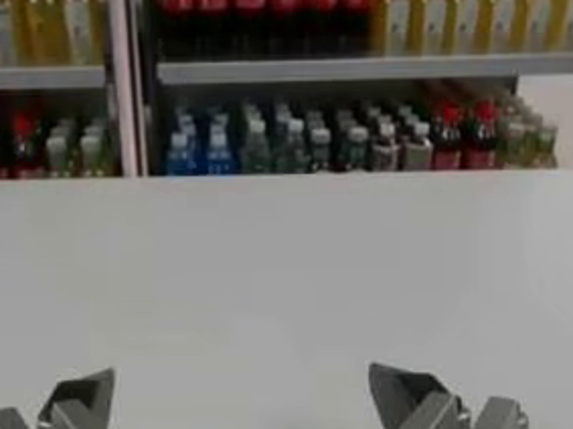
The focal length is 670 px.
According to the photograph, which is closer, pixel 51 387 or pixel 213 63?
pixel 51 387

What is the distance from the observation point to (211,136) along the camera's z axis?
1482 millimetres

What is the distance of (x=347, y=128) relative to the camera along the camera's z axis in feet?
4.88

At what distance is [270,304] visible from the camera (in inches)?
16.27

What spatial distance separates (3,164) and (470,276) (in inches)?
46.53

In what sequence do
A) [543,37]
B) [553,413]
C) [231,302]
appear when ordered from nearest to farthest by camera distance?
[553,413] < [231,302] < [543,37]

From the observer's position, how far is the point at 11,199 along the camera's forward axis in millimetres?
542

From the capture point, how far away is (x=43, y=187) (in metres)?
0.56

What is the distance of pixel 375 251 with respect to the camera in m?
0.48

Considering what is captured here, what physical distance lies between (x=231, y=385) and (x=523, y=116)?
1.37 m

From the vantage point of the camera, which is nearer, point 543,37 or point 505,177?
point 505,177

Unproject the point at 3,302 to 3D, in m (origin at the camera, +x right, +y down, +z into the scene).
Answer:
(-0.176, 0.054, 0.406)

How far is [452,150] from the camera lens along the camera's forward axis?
58.44 inches

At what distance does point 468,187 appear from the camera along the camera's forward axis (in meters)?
0.59

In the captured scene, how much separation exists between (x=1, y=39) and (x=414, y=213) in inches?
41.66

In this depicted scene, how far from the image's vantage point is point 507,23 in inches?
56.16

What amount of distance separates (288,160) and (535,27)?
57.1cm

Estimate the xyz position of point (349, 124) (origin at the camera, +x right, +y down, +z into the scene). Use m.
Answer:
(0.135, -0.194, 1.507)

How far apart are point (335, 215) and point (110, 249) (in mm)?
175

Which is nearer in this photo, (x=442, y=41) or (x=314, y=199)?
(x=314, y=199)

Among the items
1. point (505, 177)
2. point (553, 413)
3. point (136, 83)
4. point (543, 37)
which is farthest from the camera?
point (543, 37)

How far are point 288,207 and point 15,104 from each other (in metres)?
1.17

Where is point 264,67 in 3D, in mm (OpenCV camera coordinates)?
(-46, -286, 1361)
